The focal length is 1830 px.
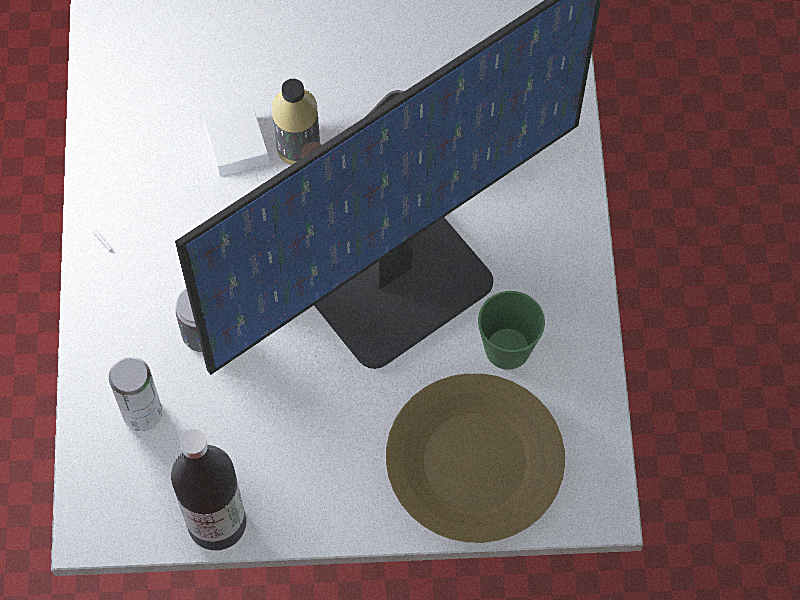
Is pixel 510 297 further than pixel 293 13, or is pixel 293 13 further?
pixel 293 13

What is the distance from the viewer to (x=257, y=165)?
2.558m

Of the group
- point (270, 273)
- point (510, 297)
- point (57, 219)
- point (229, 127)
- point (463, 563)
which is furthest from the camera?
point (57, 219)

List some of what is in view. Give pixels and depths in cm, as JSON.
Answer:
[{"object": "bottle", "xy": [294, 120], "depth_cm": 245.6}, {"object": "cup", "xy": [510, 328], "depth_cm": 245.5}]

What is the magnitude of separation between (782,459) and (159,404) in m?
1.405

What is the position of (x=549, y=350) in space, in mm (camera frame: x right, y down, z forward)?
(199, 67, 2447)

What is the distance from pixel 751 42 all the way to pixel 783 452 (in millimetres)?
878

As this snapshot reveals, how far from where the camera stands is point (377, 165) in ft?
6.988

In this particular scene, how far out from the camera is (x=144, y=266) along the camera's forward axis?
2498 mm

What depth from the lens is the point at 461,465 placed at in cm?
237.6

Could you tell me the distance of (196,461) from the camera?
2.094 metres

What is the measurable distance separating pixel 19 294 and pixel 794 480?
1.483 meters

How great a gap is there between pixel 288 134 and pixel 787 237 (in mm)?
1380

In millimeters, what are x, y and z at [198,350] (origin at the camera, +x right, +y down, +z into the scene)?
(-268, 67, 2435)

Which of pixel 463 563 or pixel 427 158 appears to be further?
pixel 463 563

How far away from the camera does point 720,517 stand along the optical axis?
10.811ft

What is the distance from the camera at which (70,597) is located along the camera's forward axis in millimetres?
3233

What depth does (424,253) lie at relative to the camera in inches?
98.25
